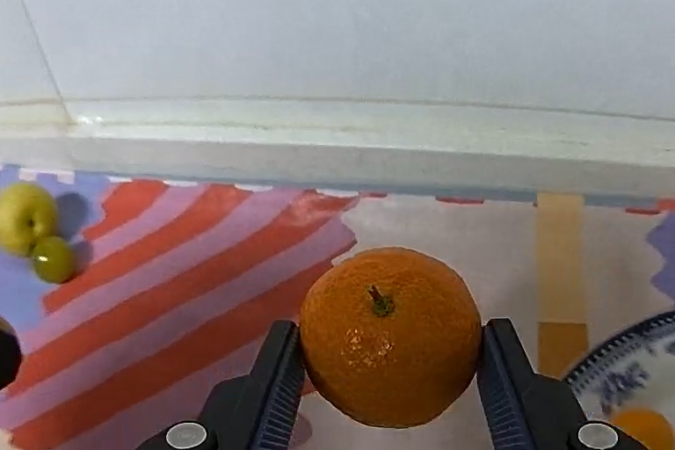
Input: Towing the small orange seen at (389, 326) and the small yellow fruit seen at (23, 214) away from the lens together, is the small orange seen at (389, 326) the trailing one?
Output: yes
Input: Wiping the photo from its left edge toward its right edge, which gets reached sooner, the small yellow fruit seen at (23, 214) or the small orange seen at (389, 326)?
Output: the small yellow fruit
Input: Suppose the small yellow fruit seen at (23, 214) gets carried past the small orange seen at (389, 326) to its far side. Would it go right or left across the image?
Output: right
